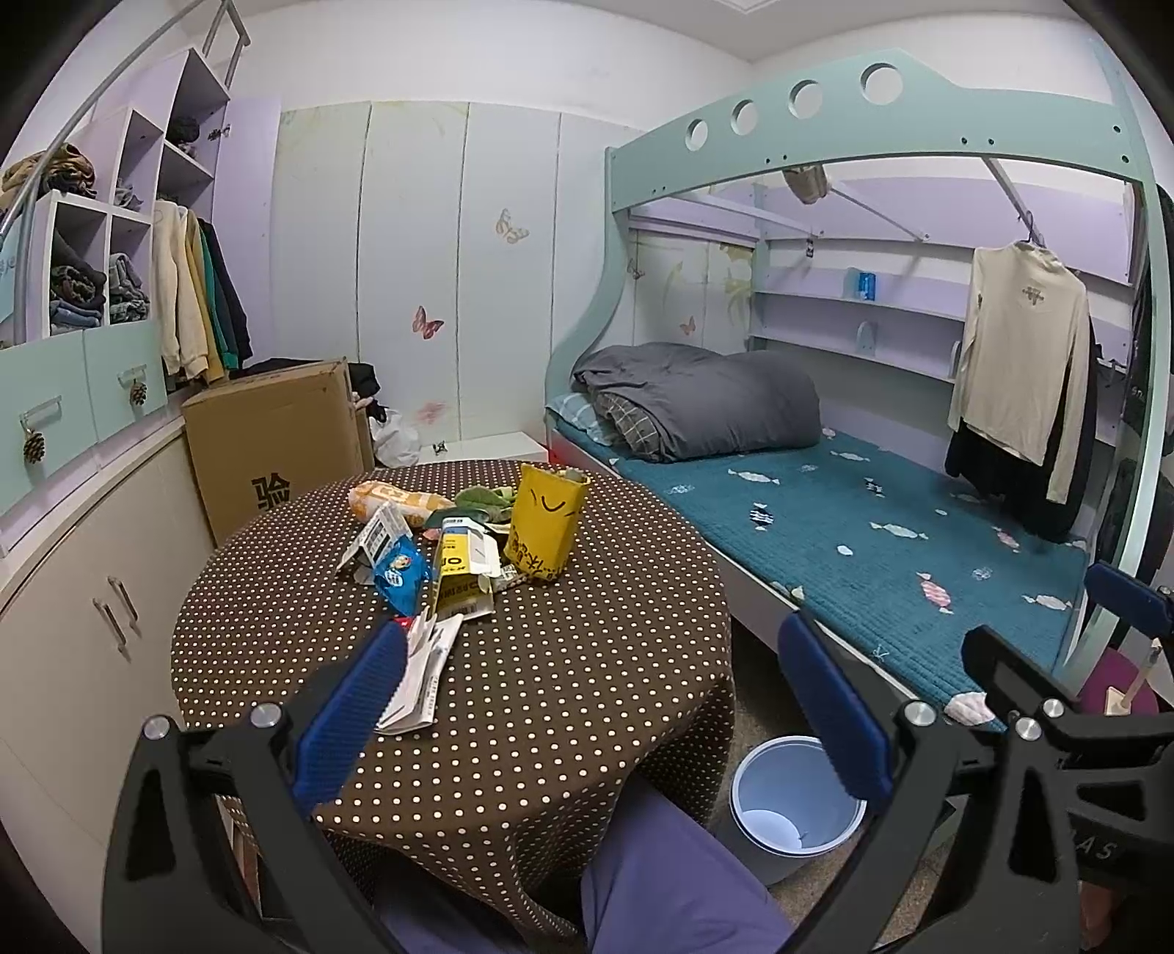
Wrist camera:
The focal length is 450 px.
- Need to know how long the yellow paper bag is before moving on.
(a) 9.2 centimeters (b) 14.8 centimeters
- (a)
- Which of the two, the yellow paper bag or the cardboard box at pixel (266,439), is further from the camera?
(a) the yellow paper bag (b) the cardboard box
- (b)
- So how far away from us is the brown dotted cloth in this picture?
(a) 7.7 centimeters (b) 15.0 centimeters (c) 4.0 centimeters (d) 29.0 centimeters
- (d)
